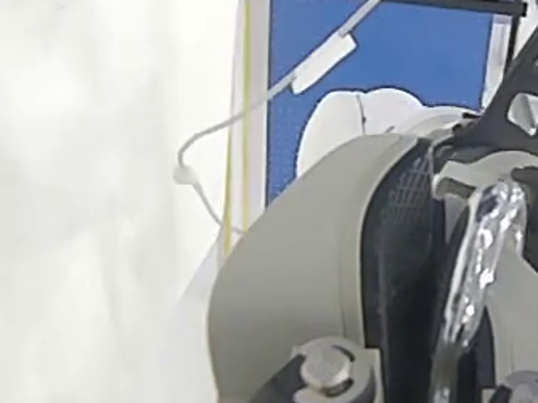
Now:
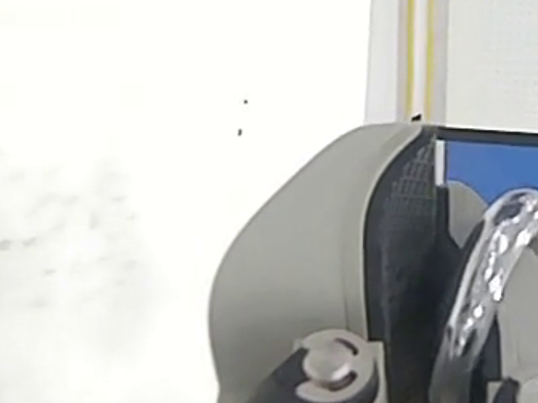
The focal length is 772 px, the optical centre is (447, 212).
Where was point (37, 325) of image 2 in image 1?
out of view
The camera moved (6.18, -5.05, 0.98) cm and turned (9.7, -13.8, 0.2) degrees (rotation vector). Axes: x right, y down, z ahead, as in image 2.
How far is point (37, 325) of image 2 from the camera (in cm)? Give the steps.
In image 1: out of view, so can't triangulate
Estimated depth ≈ 28.4 cm
